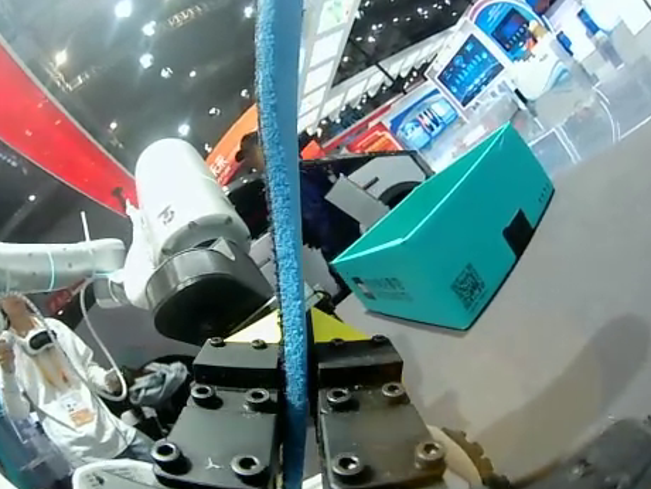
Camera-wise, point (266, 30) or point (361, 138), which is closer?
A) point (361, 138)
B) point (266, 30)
B

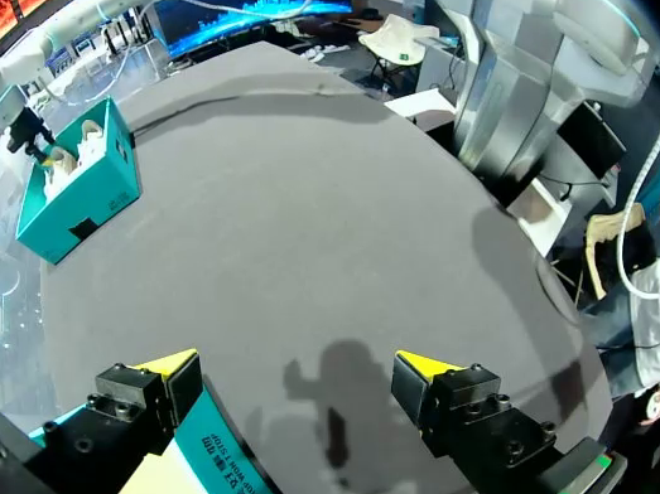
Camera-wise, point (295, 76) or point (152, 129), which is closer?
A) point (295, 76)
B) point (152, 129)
B

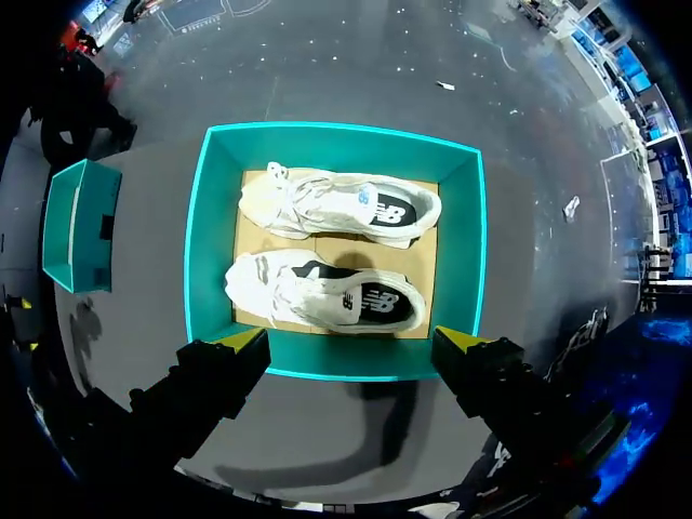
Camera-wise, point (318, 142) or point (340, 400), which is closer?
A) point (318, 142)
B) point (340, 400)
A

